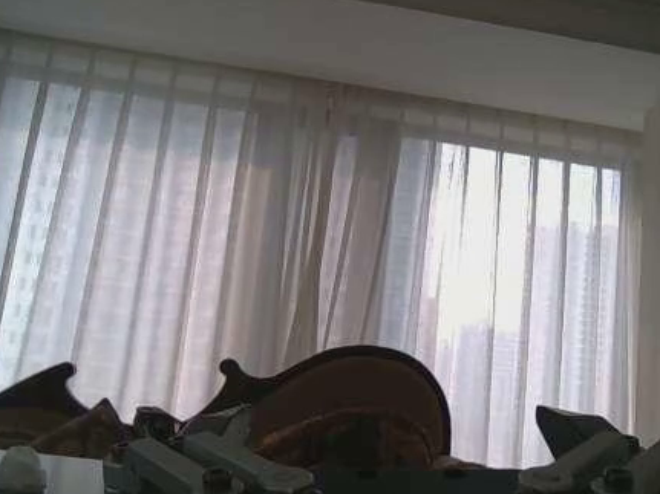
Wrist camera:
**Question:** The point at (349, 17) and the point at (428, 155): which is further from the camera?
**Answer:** The point at (428, 155).

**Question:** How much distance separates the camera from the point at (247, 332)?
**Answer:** ~2.77 m.

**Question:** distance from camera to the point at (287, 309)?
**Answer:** ~2.81 m.

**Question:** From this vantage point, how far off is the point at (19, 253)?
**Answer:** ~2.77 m.

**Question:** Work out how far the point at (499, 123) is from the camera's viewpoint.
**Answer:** ~3.10 m.

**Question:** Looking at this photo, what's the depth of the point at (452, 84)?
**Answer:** ~2.71 m.

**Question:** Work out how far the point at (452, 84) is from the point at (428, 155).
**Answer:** ~0.42 m.

